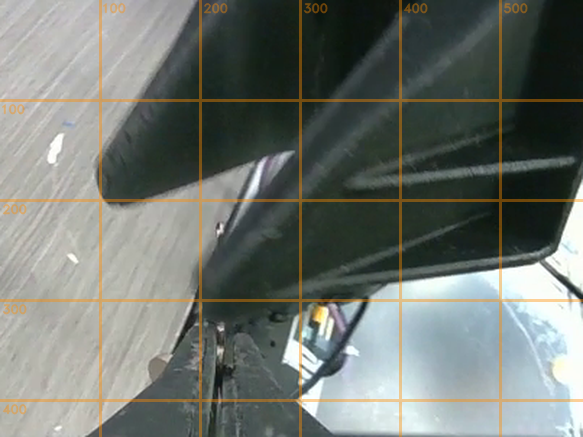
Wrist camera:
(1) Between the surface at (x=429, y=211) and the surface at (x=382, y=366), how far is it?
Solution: Estimated: 483 mm.
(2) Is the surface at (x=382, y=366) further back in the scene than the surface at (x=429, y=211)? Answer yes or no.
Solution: Yes
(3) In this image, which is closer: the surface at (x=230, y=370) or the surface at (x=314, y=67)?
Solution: The nearer one is the surface at (x=230, y=370).
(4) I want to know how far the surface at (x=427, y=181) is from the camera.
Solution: I'd say 132 mm.
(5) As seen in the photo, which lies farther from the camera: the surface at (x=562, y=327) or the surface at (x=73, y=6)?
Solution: The surface at (x=562, y=327).
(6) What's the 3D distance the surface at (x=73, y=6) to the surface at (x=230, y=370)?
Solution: Best guess: 513 mm.
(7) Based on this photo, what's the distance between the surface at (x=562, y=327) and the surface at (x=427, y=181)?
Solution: approx 842 mm
